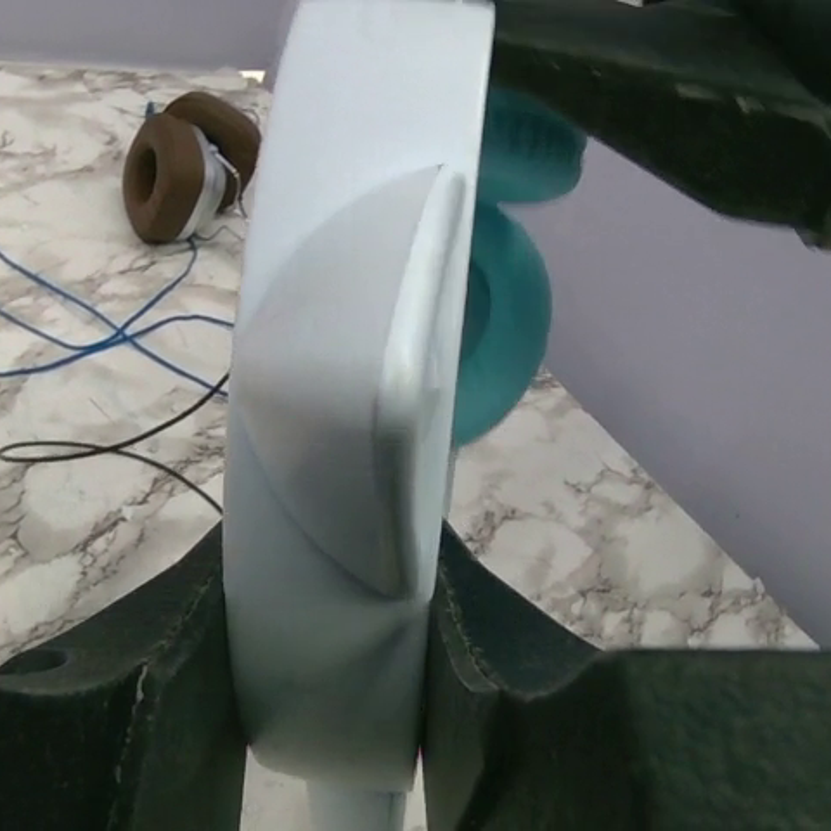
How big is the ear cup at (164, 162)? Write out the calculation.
Actual size ~ 8.4 cm
Endpoints: (164, 113), (164, 241)
Size in the image = 241 - 113 = 128 px
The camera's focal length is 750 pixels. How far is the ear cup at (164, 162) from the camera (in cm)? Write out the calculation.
Distance = focal length * actual size / size in the image = 750 * 8.4 / 128 = 49.2 cm
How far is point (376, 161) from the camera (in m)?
0.090
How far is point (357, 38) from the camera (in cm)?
9.5
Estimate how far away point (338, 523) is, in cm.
8.9
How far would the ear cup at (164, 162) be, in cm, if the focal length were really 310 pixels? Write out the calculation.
Distance = focal length * actual size / size in the image = 310 * 8.4 / 128 = 20.3 cm
